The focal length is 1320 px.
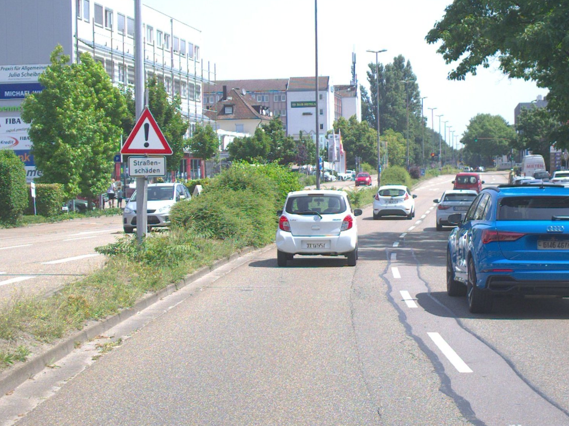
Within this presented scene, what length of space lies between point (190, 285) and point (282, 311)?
4.00 metres

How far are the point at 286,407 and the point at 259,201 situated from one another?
24383 mm

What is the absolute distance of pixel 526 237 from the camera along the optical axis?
1509 centimetres

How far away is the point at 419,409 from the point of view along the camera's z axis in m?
9.32

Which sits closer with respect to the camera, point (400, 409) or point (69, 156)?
point (400, 409)

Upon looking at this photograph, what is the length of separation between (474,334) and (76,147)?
45.9 meters

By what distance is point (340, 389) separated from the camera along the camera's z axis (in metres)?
10.1

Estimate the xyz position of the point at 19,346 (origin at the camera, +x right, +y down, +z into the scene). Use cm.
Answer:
(-221, 111, 1097)

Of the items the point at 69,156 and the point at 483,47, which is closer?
the point at 483,47

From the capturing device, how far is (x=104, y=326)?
13.7 meters

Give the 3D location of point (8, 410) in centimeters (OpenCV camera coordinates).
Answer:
(-191, 136, 912)

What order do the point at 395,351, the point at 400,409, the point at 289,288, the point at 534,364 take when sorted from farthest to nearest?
the point at 289,288 → the point at 395,351 → the point at 534,364 → the point at 400,409

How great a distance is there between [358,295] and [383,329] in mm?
4792

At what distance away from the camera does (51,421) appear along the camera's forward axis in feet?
28.5

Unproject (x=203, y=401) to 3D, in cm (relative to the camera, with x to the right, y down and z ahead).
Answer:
(-59, 138, 970)

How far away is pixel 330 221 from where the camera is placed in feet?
83.6

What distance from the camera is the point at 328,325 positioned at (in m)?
15.0

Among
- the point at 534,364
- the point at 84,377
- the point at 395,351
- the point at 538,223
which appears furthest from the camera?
the point at 538,223

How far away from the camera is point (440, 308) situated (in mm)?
17256

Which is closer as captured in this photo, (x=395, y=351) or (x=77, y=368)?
(x=77, y=368)

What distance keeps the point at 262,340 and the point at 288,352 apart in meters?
0.94

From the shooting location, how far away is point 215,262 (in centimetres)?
2440

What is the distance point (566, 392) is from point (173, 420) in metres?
3.21
